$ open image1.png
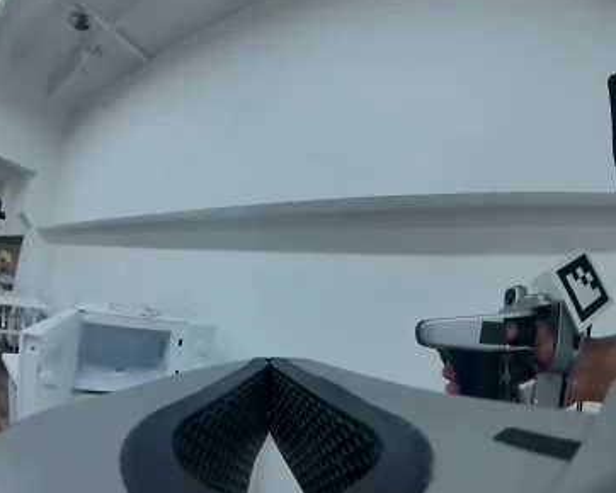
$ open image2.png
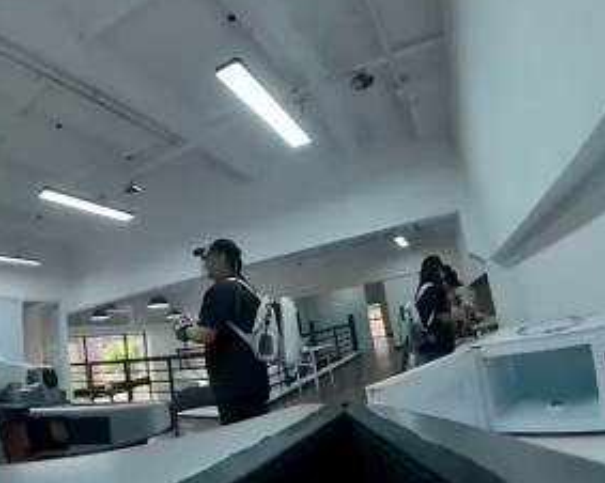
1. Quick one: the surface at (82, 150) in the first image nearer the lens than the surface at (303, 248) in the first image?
No.
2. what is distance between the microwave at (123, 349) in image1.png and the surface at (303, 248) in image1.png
81.4 cm.
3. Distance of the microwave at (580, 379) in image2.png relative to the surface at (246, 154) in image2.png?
406.6 cm.
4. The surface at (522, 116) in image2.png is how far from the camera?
109.0 cm.
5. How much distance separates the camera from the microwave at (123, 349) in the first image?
78.7 cm.
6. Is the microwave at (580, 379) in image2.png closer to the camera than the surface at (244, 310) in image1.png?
Yes.
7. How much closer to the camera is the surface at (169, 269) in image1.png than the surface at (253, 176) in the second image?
339.3 cm.
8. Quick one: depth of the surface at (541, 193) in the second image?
110.6 cm.
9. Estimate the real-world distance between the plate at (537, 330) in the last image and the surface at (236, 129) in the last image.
354.4 cm.
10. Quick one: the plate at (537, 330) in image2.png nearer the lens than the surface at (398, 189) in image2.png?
Yes.
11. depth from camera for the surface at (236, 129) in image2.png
358.5 cm.
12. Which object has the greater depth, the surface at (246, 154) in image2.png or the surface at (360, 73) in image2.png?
The surface at (246, 154) in image2.png.
